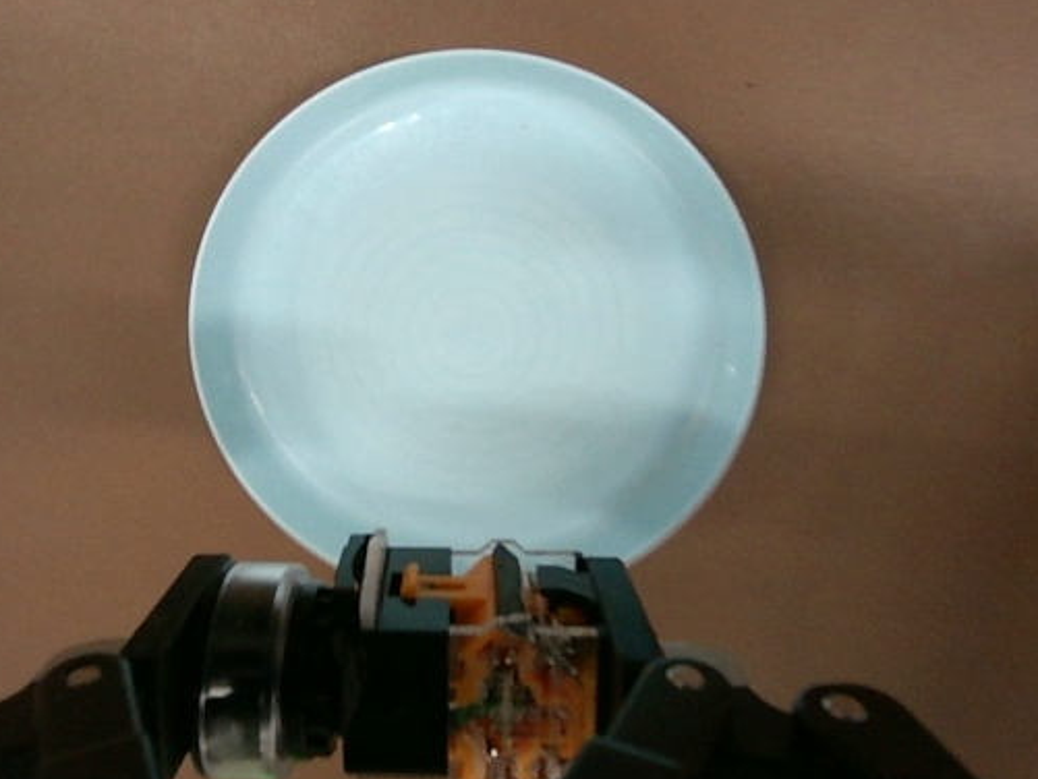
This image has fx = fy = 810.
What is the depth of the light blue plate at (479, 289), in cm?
26.1
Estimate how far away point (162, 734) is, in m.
0.12
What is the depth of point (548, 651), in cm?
12.4
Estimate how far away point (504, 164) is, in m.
0.26
